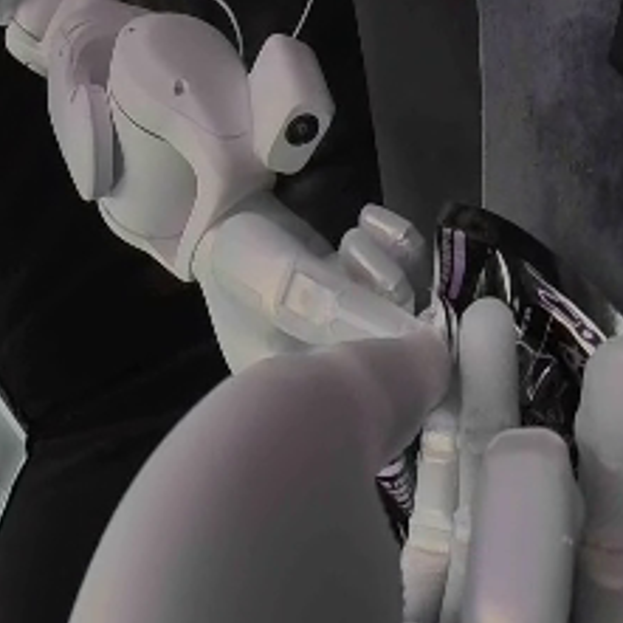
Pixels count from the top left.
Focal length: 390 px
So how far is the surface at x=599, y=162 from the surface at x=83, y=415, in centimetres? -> 145.9 centimetres.
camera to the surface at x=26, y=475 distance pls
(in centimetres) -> 112.9 centimetres.
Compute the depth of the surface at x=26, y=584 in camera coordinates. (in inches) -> 33.1 inches.
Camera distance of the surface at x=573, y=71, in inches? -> 5.5 inches.
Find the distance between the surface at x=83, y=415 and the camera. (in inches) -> 47.9 inches.
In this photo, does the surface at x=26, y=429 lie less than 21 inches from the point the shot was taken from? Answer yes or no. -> No.
